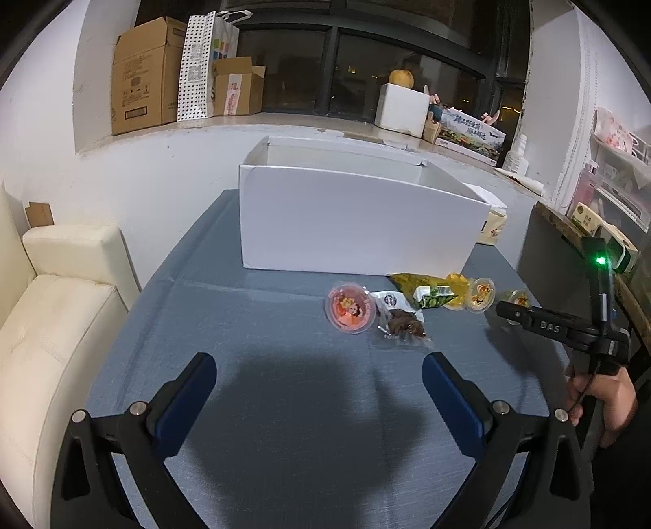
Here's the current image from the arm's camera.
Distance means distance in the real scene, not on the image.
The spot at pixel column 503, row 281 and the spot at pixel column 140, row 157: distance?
81.5 centimetres
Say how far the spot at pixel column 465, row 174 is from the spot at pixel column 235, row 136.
53.5 centimetres
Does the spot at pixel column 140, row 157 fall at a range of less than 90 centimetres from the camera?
yes
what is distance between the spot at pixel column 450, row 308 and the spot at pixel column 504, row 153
90.2 centimetres
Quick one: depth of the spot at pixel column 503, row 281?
34.1 centimetres
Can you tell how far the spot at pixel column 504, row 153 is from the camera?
69.8 centimetres
